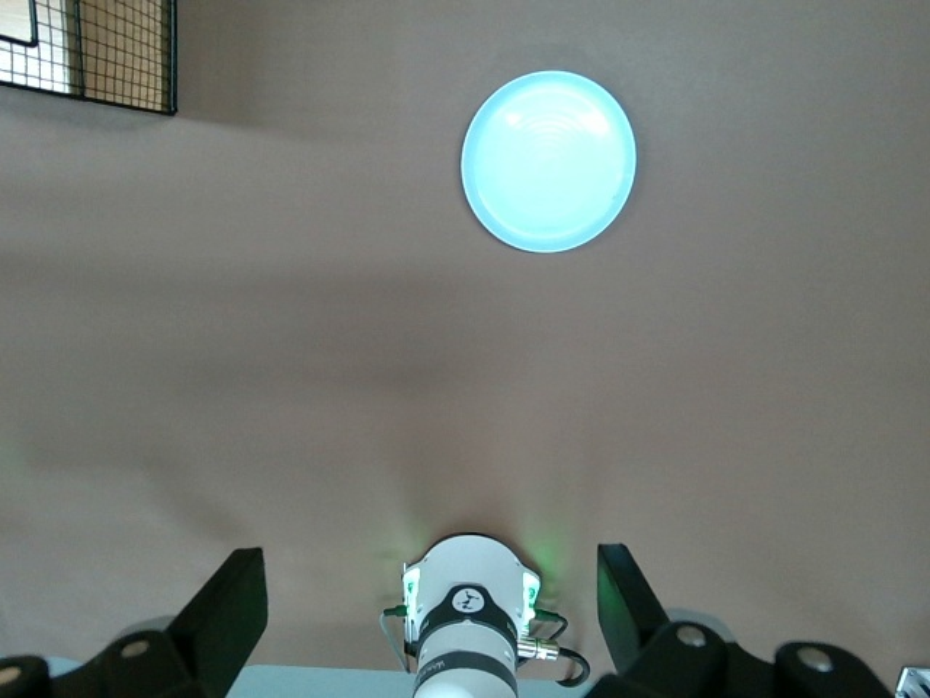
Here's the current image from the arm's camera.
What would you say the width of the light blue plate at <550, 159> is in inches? Approximately 7.2 inches
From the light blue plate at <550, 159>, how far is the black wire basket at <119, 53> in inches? Approximately 16.6 inches
